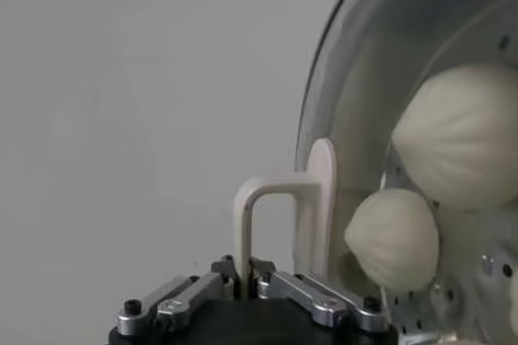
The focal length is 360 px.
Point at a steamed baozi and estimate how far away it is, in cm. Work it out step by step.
Position in the image: (470, 134)
Edges: (435, 200), (513, 70)
Span in pixels = √((513 - 435)² + (200 - 70)²) = 152 px
Physical span ≈ 7.4 cm
Distance from the camera = focal length × physical span / span in pixels = 360 × 7.4 / 152 = 17.5 cm
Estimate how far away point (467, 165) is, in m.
0.176
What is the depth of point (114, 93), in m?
0.480
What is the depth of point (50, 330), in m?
0.536
